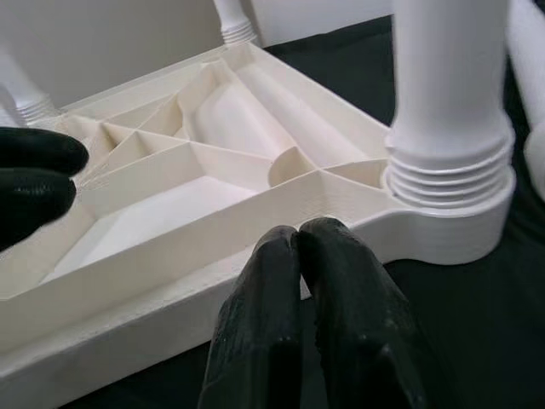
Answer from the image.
**Length of the straight line joining pixel (283, 310) and pixel (133, 201)?
[1] 0.453 m [2] 0.227 m [3] 0.904 m**
[2]

**Does the camera see pixel (438, 283) from a shorter distance than pixel (133, 201)?
[1] No [2] Yes**
[2]

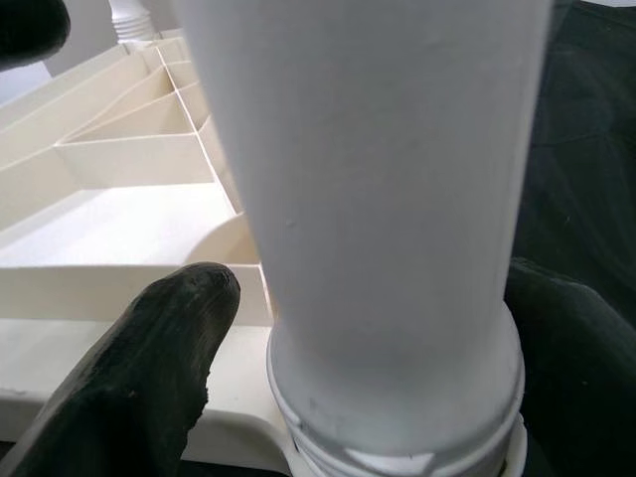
**Length of the straight line joining pixel (35, 328) and pixel (475, 341)?
[1] 0.206 m [2] 0.371 m**
[1]

**Does the camera see pixel (475, 341) from a shorter distance than pixel (35, 328)?
[1] No [2] Yes**
[2]

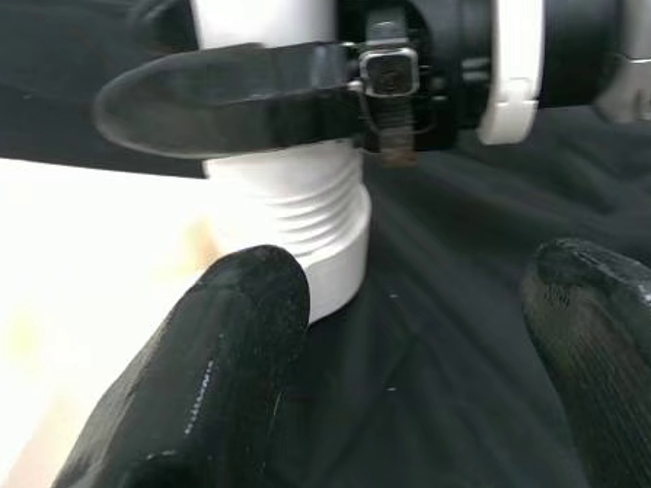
**Length of the straight line joining pixel (650, 45) and pixel (194, 22)?
[1] 1.080 m [2] 0.515 m [3] 0.117 m [4] 0.246 m**
[3]

**Does the camera see pixel (650, 45) from a shorter distance than pixel (366, 200)?
[1] Yes [2] No**
[1]

